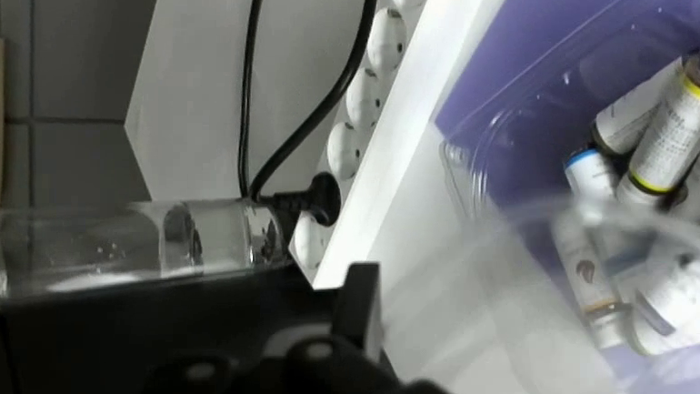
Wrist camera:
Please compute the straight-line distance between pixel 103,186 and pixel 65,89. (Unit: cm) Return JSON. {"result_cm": 22.9}
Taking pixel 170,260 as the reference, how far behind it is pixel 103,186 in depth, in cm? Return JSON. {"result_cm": 105.9}
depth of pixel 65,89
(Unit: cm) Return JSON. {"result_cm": 147.8}
